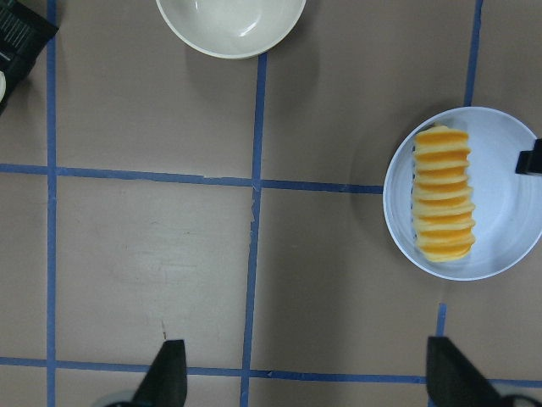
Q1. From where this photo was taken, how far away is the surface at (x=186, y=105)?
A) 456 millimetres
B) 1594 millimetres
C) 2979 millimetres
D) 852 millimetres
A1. A

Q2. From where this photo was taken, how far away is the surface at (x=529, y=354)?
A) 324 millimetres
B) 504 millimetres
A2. B

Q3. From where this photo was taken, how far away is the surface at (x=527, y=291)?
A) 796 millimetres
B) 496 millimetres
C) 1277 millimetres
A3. B

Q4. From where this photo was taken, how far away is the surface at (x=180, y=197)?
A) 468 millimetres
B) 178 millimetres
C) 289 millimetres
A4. A

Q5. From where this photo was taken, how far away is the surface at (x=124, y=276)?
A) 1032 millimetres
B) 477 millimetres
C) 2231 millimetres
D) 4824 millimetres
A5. B

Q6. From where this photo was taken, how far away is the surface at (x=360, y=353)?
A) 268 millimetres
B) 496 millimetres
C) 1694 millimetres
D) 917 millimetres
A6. B

